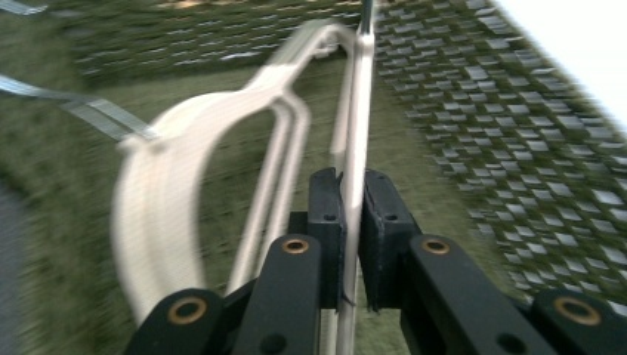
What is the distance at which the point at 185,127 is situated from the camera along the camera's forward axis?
149 millimetres

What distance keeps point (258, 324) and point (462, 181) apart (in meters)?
0.235

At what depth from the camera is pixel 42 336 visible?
11.9 cm

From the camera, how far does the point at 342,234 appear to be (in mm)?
79

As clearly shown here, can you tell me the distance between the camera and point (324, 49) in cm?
29.5

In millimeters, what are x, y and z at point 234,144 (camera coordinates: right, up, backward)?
(-60, 25, -243)

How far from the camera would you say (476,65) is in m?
0.212

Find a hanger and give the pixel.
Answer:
[352, 141]

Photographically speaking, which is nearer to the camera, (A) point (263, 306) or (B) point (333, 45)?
(A) point (263, 306)

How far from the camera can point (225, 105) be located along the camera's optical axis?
0.550ft

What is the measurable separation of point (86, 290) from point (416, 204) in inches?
8.44

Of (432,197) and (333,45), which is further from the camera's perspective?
(333,45)

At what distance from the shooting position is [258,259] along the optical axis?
0.670 ft

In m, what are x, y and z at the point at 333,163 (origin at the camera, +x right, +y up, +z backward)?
(0.015, 0.011, -0.250)

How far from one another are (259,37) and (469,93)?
0.174 m

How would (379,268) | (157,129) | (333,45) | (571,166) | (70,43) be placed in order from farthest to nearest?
(333,45) > (70,43) > (571,166) > (157,129) > (379,268)

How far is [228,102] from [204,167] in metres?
0.075

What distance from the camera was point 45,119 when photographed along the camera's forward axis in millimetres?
157
